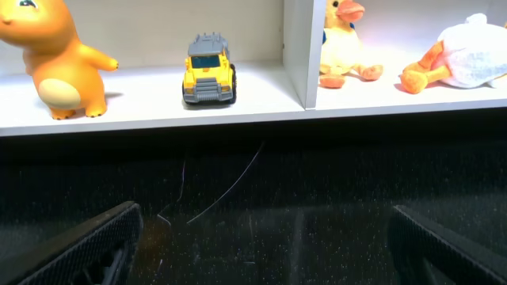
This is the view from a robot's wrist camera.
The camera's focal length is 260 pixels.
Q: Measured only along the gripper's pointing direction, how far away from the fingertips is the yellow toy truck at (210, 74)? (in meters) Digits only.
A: 0.216
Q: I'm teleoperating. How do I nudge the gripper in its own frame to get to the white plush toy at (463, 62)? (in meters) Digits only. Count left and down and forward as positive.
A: -0.237, -0.026, 0.255
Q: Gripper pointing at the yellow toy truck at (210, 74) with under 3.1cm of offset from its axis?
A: No.
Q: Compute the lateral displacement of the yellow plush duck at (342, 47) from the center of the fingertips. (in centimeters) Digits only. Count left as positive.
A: -11.1
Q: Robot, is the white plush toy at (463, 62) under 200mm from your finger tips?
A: No.
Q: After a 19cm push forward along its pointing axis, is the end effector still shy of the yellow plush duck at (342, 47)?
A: Yes.
